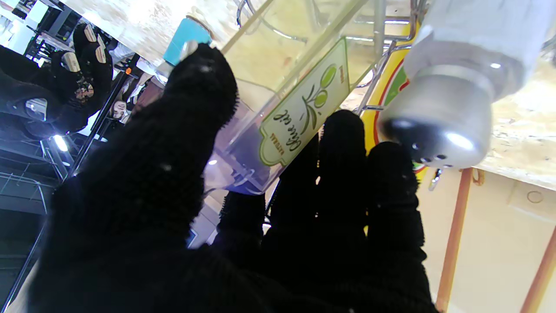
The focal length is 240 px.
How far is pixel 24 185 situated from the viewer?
358.0cm

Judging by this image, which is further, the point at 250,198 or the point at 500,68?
the point at 250,198

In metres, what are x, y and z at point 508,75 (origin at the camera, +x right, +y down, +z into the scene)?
(0.075, -0.027, 0.075)

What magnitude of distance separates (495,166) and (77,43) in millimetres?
428

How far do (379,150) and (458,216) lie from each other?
289mm

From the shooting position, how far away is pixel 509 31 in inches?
2.78

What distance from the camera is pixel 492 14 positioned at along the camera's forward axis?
2.90 inches

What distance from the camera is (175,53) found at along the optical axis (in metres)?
0.298

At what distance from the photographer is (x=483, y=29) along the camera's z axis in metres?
0.074

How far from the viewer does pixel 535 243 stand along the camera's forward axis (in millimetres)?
259

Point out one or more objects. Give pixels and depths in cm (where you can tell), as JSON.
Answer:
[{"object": "perforated metal cap", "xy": [447, 121]}, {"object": "olive label", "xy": [299, 109], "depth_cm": 10.5}]

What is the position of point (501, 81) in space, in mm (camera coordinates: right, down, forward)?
(73, -26, 76)

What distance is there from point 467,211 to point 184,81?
0.370m

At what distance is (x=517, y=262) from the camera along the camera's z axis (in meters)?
0.261

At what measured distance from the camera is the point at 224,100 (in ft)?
0.260

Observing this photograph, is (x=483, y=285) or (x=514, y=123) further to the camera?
(x=483, y=285)

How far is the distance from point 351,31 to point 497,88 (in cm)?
5.8

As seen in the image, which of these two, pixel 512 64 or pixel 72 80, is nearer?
pixel 512 64
